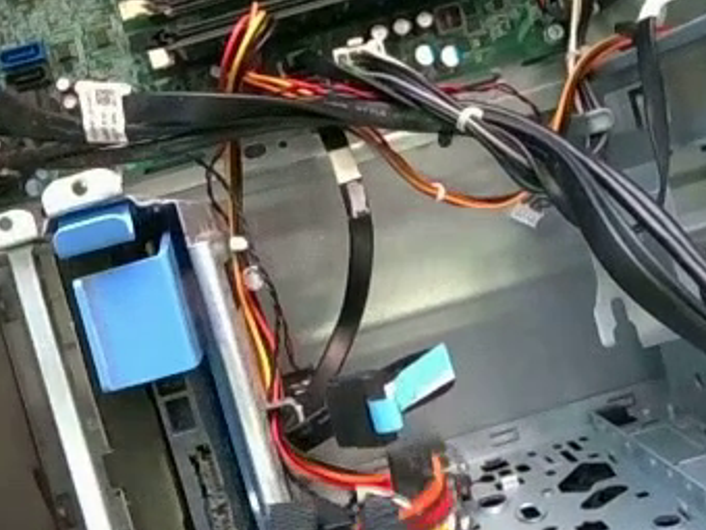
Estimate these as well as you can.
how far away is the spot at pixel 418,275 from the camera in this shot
The depth is 34.3 cm.
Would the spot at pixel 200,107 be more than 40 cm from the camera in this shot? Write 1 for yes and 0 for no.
0
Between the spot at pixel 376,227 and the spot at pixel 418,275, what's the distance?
My estimate is 2.6 cm.
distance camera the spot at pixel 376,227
Maybe 34.0 cm.
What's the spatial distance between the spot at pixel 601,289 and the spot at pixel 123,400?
I'd say 17.2 cm.
